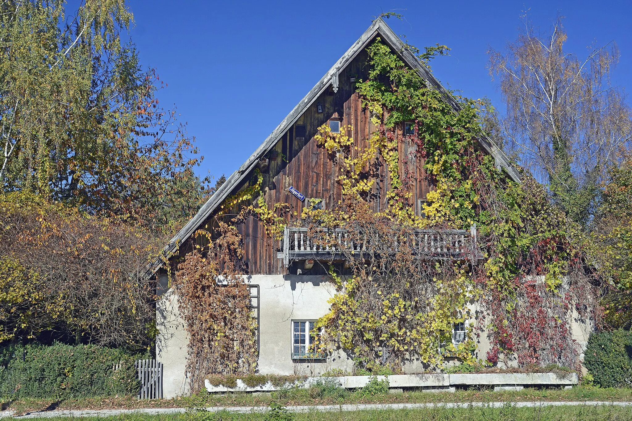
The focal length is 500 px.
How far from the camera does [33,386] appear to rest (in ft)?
45.5

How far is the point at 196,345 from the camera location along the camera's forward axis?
49.0 ft

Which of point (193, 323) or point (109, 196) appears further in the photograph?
point (109, 196)

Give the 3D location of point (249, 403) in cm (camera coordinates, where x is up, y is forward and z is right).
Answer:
(-512, 1317, -177)

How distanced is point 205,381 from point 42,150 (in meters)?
11.8

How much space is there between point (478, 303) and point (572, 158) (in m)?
17.4

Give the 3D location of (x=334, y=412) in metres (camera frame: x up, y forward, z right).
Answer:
(-4.74, 11.62, 0.42)

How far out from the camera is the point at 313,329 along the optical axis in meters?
15.5

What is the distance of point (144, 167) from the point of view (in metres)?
25.2

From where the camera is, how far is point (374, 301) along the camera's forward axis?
15.4 metres

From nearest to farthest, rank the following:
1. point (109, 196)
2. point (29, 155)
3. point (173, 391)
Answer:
point (173, 391)
point (29, 155)
point (109, 196)

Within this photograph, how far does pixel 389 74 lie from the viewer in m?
16.8

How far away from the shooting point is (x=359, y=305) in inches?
603

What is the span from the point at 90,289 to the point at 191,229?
3.23m

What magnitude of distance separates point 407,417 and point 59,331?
10815 millimetres

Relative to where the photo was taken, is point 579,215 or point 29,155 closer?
point 29,155

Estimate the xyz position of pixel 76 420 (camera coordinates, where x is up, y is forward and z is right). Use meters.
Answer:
(-4.84, 11.41, -5.52)

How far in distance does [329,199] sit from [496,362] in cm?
740

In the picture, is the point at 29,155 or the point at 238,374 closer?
the point at 238,374

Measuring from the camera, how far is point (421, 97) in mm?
16312

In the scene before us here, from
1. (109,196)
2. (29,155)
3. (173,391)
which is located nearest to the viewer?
(173,391)

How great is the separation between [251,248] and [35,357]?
6786mm

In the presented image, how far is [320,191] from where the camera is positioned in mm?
16219
